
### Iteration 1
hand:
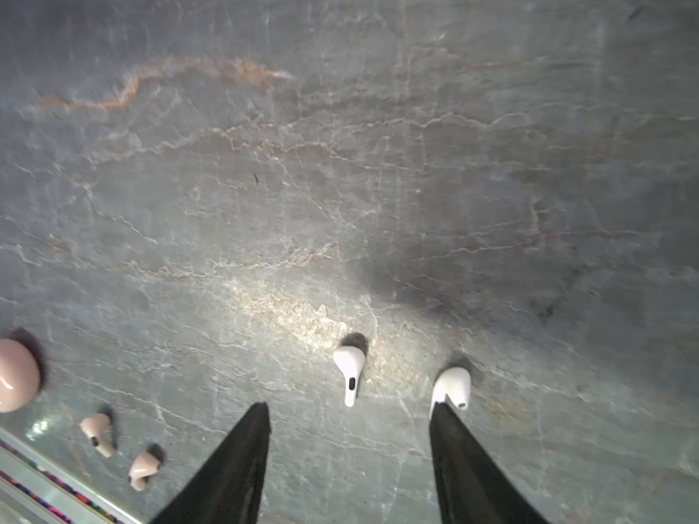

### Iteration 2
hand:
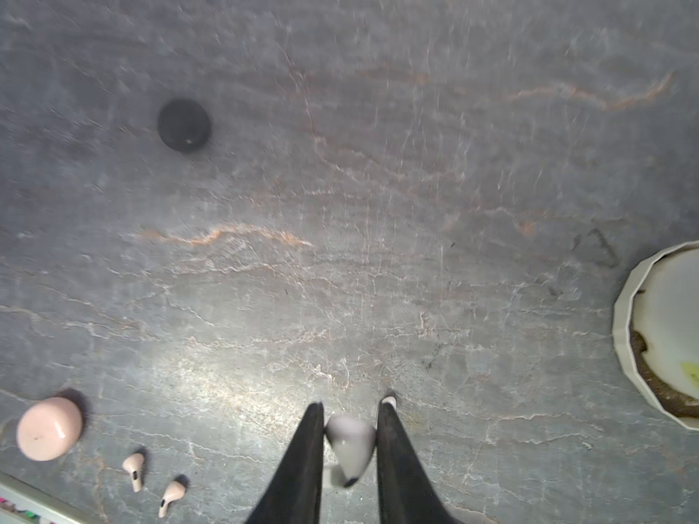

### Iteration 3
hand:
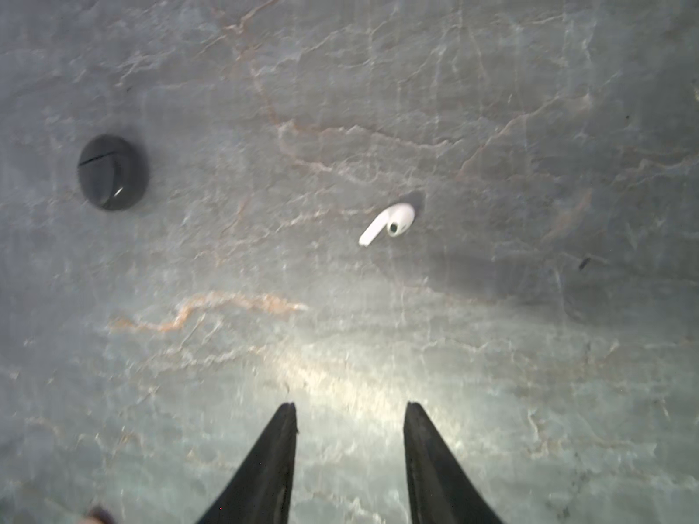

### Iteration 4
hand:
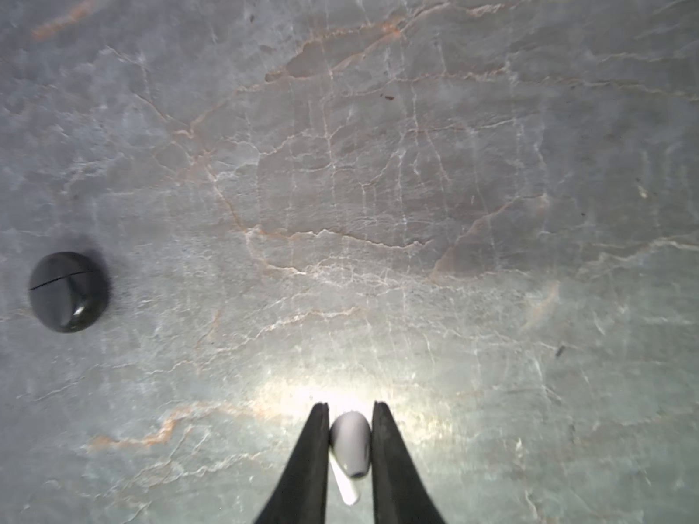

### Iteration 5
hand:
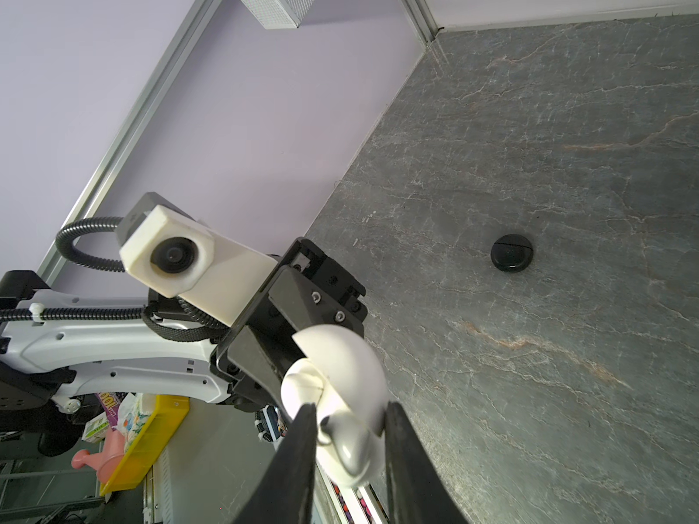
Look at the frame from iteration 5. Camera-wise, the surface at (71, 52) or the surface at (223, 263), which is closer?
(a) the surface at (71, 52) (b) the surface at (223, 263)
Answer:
(b) the surface at (223, 263)
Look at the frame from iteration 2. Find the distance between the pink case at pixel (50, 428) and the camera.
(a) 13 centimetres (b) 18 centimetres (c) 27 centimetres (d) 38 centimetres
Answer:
(c) 27 centimetres
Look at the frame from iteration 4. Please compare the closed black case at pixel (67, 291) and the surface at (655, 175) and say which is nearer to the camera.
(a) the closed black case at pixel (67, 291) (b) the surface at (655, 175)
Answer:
(b) the surface at (655, 175)
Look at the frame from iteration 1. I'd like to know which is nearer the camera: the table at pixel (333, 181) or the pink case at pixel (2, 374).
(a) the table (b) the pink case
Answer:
(a) the table
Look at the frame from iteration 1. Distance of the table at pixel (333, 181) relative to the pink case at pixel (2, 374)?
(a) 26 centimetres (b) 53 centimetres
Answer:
(a) 26 centimetres
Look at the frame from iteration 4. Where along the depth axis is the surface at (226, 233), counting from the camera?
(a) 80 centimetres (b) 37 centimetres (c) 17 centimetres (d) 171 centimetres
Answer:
(c) 17 centimetres
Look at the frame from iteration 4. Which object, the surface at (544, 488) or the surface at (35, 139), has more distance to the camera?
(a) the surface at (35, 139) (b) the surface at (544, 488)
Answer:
(a) the surface at (35, 139)
